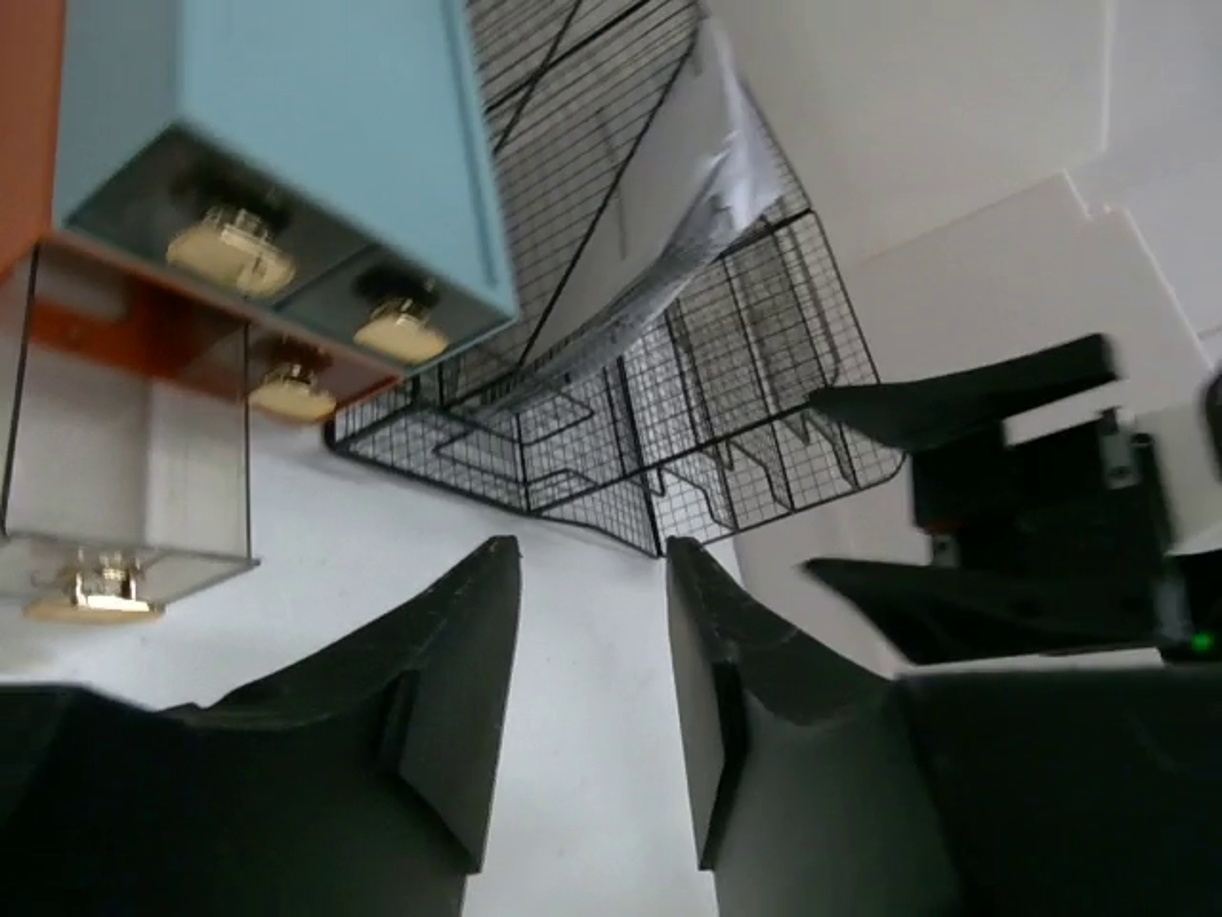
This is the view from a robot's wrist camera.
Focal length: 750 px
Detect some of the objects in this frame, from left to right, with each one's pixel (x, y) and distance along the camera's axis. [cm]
- blue drawer box: [323, 167], 26.1 cm
- clear plastic bag: [703, 172], 40.6 cm

